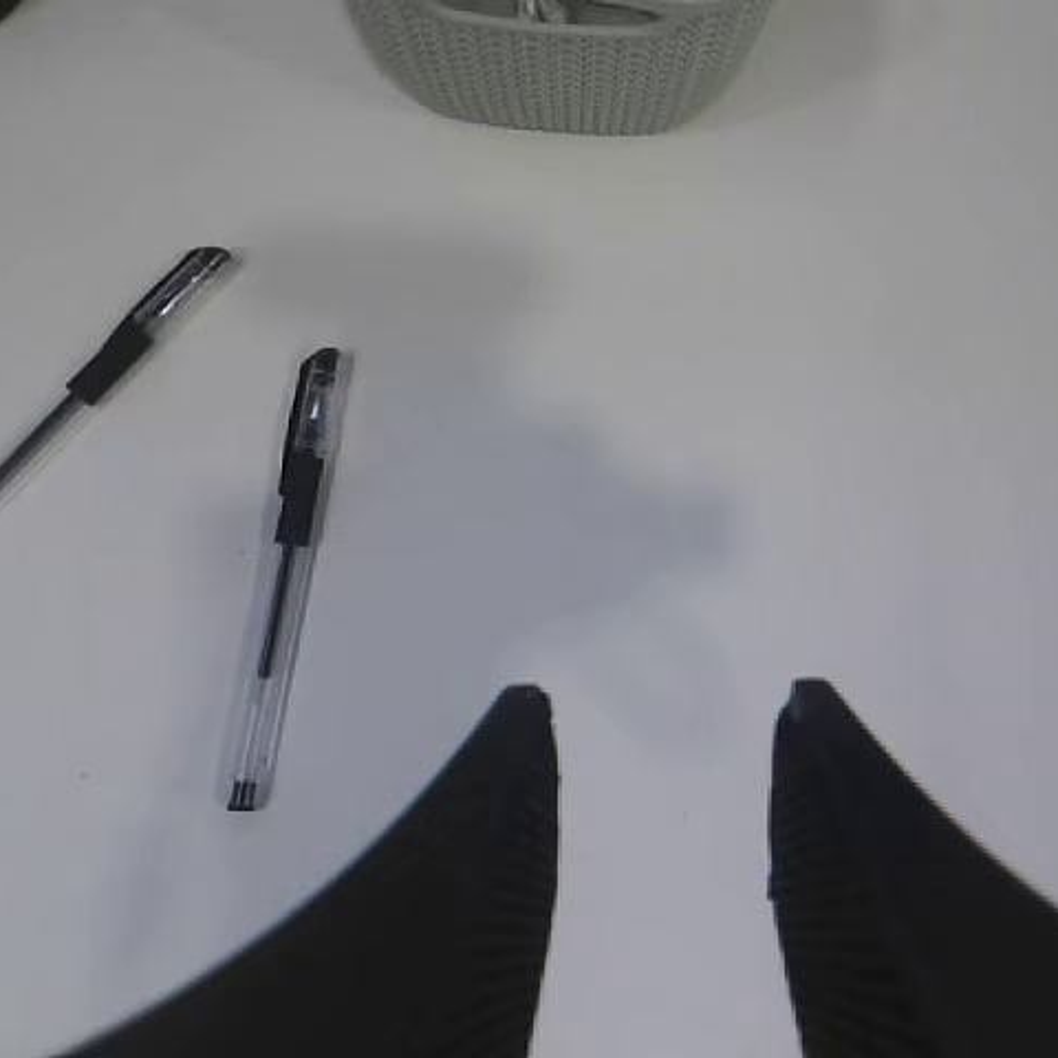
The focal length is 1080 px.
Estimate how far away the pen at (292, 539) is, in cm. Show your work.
Physical span ≈ 14.9 cm
Edge pixels: (242, 810), (329, 348)
Span in the image = √((329 - 242)² + (810 - 348)²) = 470 px
Depth = focal length · physical span / span in the image = 1080 · 14.9 / 470 = 34.2 cm
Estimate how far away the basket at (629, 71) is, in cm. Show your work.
Physical span ≈ 12.0 cm
Edge pixels: (382, 68), (737, 68)
Span in the image = 737 - 382 = 355 px
Depth = focal length · physical span / span in the image = 1080 · 12.0 / 355 = 36.5 cm
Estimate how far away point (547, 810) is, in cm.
10.5
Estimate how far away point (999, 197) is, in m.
0.409
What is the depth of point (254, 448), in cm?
36.2
